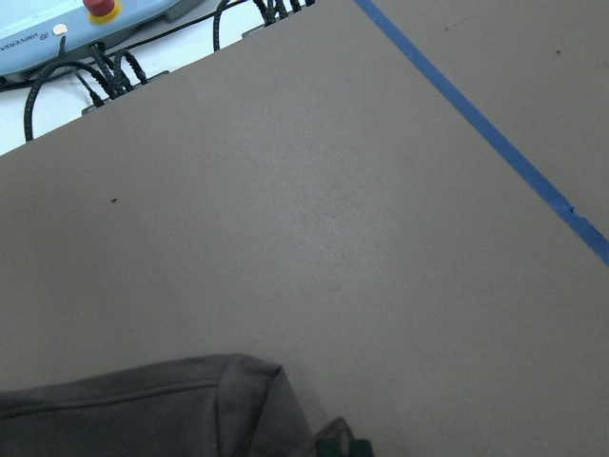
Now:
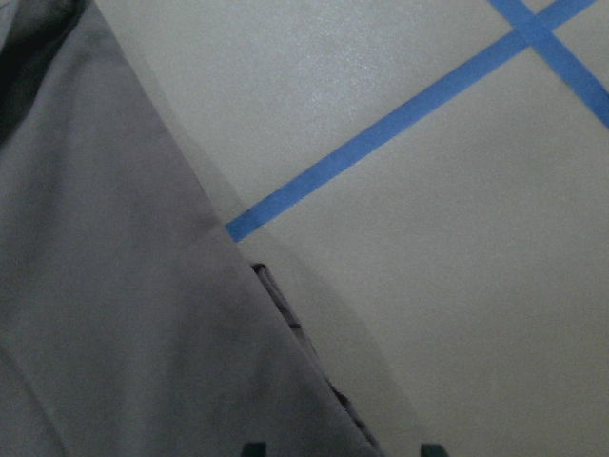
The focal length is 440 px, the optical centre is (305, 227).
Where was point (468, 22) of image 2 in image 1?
out of view
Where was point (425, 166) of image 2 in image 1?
out of view
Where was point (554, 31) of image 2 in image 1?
out of view
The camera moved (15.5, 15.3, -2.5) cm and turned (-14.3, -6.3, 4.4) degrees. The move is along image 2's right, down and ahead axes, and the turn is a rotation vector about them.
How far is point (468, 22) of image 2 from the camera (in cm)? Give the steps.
Same point in image 1: out of view, so can't triangulate
Depth ≈ 19.0 cm
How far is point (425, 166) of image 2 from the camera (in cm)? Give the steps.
Same point in image 1: out of view, so can't triangulate
Depth ≈ 18.2 cm
